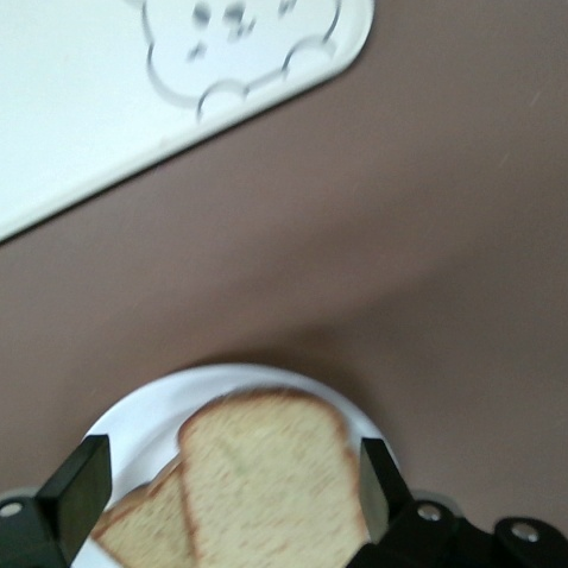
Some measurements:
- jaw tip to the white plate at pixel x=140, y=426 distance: 14.6 centimeters.
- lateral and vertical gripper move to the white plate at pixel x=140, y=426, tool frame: 6.9 centimeters left / 4.4 centimeters down.
